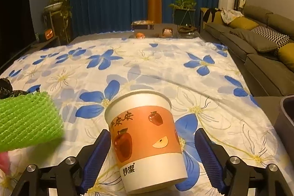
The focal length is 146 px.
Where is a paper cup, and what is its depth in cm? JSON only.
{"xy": [148, 142], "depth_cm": 10.1}
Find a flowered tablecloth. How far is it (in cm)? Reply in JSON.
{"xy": [152, 64], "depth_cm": 30.9}
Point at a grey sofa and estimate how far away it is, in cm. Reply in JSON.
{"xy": [268, 73], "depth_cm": 89.7}
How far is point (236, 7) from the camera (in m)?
2.282
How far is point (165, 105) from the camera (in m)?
0.130
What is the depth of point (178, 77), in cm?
27.1
